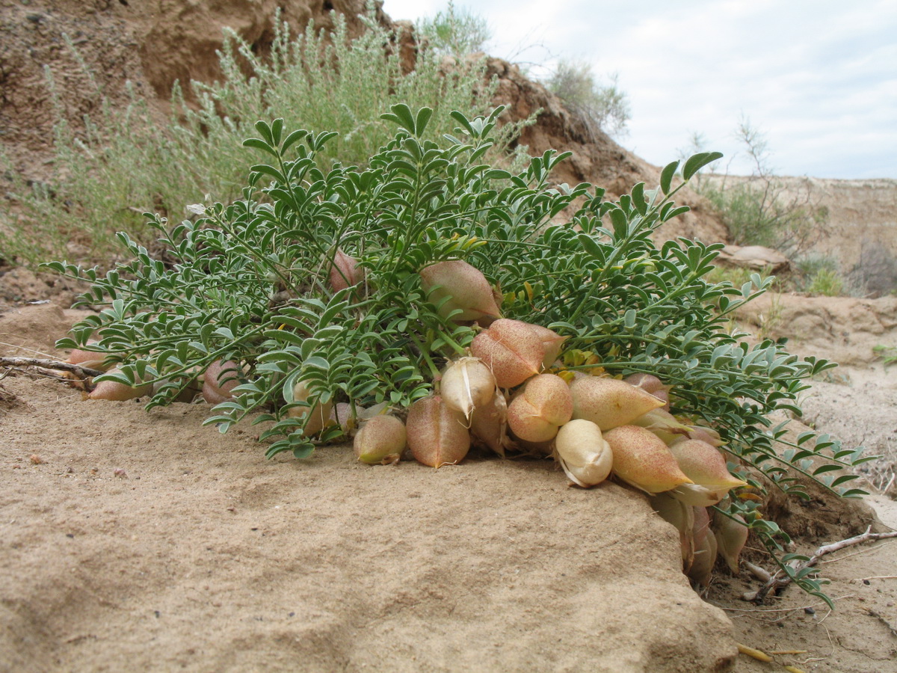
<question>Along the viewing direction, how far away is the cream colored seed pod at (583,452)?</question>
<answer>33.7 cm.</answer>
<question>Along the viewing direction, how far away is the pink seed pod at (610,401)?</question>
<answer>35.0 cm.</answer>
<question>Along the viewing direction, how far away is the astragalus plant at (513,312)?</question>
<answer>42.2 cm.</answer>
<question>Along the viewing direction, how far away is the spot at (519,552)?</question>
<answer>30.2 cm.</answer>
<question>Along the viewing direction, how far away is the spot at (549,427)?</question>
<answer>35.1 cm.</answer>
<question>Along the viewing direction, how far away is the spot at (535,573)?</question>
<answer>29.4 cm.</answer>
